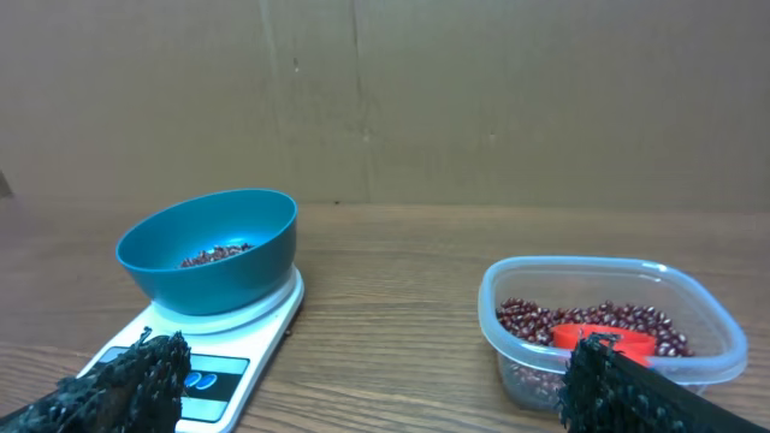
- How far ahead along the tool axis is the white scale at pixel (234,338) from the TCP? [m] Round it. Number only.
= 0.20
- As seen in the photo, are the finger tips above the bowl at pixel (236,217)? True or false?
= False.
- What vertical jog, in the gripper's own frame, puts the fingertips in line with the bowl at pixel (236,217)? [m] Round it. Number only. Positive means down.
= 0.12
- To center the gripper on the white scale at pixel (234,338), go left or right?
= left
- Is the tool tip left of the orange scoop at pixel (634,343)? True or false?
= True.
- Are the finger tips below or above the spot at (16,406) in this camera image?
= Above.
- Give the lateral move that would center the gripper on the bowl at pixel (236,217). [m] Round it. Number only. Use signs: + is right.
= -0.17
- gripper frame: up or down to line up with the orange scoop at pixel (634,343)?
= down
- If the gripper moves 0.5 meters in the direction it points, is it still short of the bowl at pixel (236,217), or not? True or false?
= False.
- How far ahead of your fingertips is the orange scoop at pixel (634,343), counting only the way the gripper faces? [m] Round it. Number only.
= 0.14
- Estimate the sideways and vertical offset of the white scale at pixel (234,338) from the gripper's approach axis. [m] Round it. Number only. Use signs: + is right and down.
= (-0.13, 0.17)
